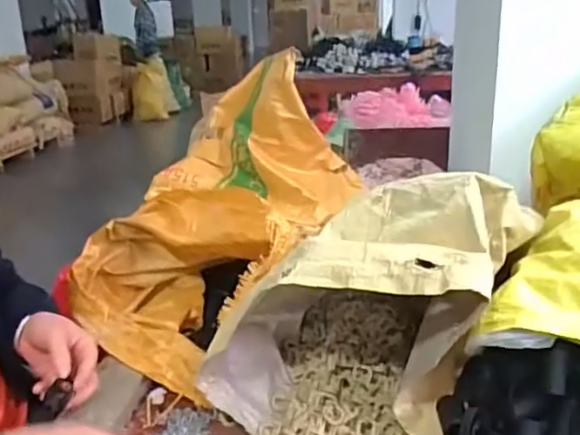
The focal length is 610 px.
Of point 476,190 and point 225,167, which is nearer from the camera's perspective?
point 476,190

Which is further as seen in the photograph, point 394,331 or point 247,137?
point 247,137

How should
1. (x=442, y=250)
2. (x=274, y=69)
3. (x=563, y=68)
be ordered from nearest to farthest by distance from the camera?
(x=442, y=250), (x=274, y=69), (x=563, y=68)

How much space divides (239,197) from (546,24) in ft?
2.515

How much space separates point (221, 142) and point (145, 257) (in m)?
0.282

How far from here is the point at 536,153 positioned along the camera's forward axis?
0.949 m

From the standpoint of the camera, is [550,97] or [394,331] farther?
[550,97]

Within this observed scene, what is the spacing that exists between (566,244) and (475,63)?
0.832 meters

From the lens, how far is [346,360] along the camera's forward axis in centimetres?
77.0

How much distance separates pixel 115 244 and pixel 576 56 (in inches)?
37.61

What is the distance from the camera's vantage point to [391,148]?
5.474ft

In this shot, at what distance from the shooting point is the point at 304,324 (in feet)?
2.710

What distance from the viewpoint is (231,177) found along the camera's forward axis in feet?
3.845

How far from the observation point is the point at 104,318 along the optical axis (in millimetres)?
897

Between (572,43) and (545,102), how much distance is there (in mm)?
122

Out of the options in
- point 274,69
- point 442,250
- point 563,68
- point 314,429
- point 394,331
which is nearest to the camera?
point 442,250

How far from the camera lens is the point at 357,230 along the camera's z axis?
0.719 meters

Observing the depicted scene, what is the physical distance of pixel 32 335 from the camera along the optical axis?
2.364 feet

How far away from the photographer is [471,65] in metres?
1.419

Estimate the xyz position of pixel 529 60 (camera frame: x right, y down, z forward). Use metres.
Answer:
(0.493, -0.324, 1.259)

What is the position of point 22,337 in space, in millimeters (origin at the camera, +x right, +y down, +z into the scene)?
(-323, 146, 736)

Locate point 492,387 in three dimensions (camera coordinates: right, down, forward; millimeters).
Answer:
(216, 182, 652)

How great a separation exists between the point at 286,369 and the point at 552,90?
83.9 cm
